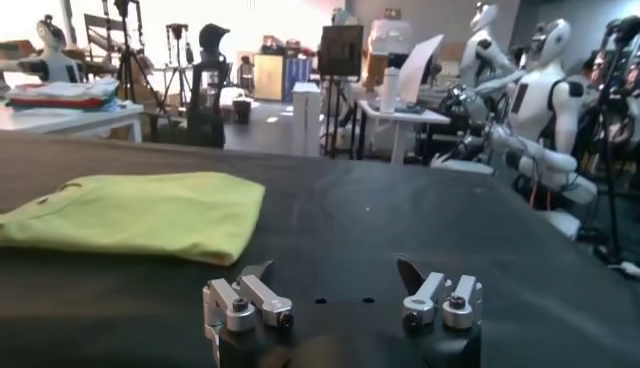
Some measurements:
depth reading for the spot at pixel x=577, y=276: 38.0cm
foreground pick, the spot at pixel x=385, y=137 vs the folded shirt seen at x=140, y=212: the folded shirt seen at x=140, y=212
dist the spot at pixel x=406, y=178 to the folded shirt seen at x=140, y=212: 47.7cm
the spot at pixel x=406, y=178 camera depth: 66.7cm
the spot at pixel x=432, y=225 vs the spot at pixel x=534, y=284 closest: the spot at pixel x=534, y=284
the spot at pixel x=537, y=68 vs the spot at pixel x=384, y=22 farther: the spot at pixel x=384, y=22
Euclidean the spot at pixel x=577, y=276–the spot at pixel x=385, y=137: 344.7cm
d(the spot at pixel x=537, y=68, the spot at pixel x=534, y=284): 181.7cm
